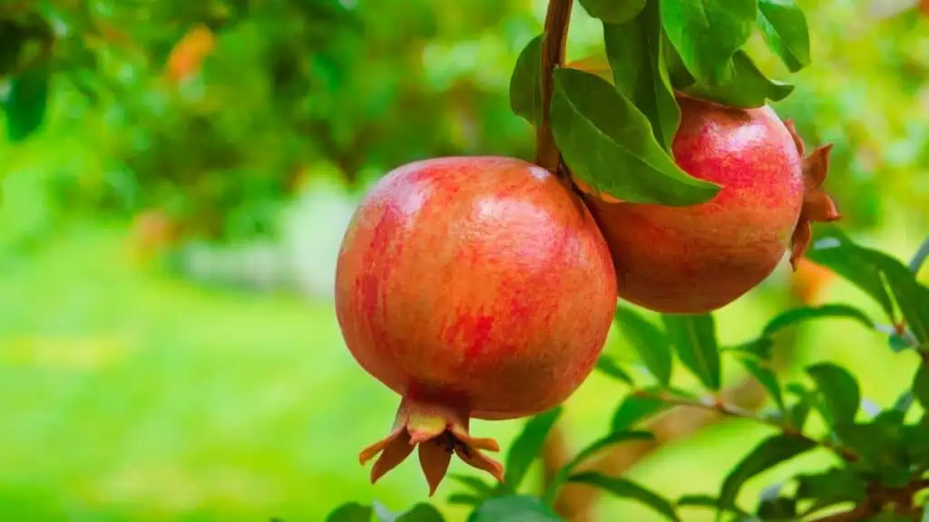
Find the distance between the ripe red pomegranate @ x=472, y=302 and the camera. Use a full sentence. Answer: The ripe red pomegranate @ x=472, y=302 appears at a camera distance of 41.1 cm.
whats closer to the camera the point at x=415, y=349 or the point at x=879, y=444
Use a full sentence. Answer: Out of the point at x=415, y=349 and the point at x=879, y=444, closest to the camera is the point at x=415, y=349.
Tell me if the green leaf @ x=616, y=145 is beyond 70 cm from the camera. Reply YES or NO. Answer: NO
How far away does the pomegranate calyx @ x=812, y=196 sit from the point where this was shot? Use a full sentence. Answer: The pomegranate calyx @ x=812, y=196 lies at roughly 48.8 cm from the camera.
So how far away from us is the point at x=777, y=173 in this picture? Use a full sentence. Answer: The estimated depth of the point at x=777, y=173 from the camera is 45.8 cm.
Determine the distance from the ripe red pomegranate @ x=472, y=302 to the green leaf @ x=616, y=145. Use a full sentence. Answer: The ripe red pomegranate @ x=472, y=302 and the green leaf @ x=616, y=145 are 6.7 cm apart.
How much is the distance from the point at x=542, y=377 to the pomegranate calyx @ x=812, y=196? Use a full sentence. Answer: The distance from the point at x=542, y=377 to the pomegranate calyx @ x=812, y=196 is 12.9 cm.
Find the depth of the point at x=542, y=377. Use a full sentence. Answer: Relative to the camera, the point at x=542, y=377 sits at a depth of 42.6 cm.
